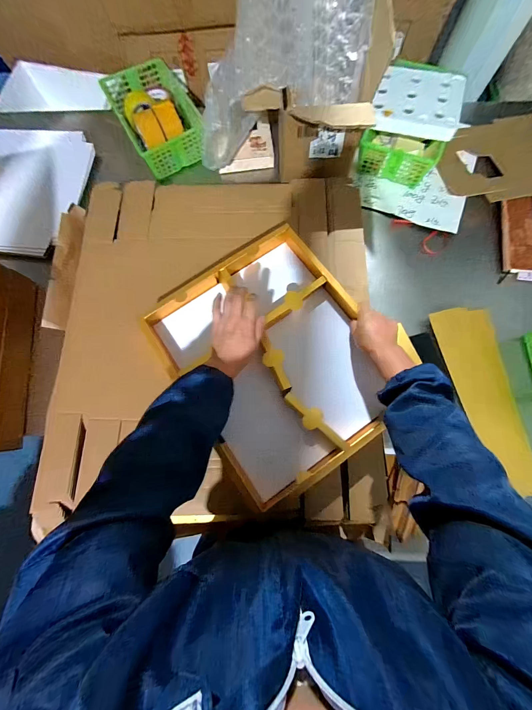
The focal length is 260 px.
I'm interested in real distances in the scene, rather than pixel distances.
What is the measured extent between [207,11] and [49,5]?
2.821 ft

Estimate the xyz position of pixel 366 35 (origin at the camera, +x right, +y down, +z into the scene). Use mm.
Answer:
(224, -707, 580)

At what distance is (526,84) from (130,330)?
2311 millimetres

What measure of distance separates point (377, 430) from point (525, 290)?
597mm

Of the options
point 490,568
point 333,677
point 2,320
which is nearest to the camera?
point 333,677

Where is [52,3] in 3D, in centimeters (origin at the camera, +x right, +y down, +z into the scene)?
(-81.8, -134.5, 100.1)

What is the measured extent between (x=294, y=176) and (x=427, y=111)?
367mm

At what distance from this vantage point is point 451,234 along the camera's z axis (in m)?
0.722

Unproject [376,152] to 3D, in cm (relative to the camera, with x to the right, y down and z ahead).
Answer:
(30.5, -56.0, 72.2)

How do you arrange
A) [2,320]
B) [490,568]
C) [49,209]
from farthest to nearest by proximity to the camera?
[49,209] → [2,320] → [490,568]

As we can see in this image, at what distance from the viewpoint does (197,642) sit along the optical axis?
0.647ft

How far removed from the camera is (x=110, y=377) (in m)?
0.597

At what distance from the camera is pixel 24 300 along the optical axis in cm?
68.2

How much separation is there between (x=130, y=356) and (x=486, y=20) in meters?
1.394

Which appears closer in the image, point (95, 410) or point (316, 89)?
point (95, 410)

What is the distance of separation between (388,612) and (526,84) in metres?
2.382

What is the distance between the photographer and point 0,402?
1.984 feet

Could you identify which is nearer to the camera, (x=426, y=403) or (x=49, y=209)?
(x=426, y=403)

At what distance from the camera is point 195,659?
18.4 centimetres

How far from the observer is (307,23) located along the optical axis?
55.2 cm

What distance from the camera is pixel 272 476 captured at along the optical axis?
0.478 m

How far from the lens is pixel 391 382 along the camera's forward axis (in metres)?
0.404

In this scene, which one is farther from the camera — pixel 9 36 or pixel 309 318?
pixel 9 36
